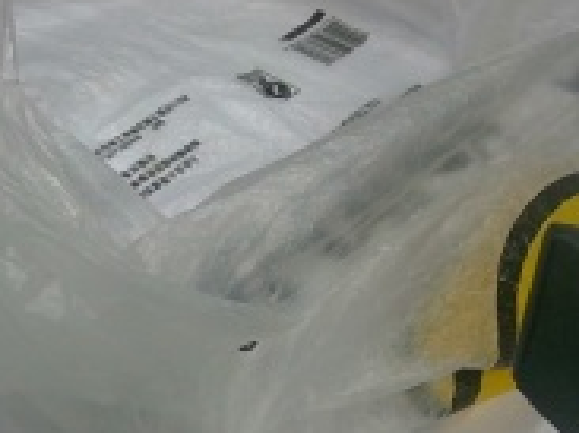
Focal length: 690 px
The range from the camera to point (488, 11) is 32.0 cm.
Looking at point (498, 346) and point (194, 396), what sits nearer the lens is point (194, 396).
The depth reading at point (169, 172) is 22.9 cm.
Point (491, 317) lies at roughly 17.3 cm from the camera.
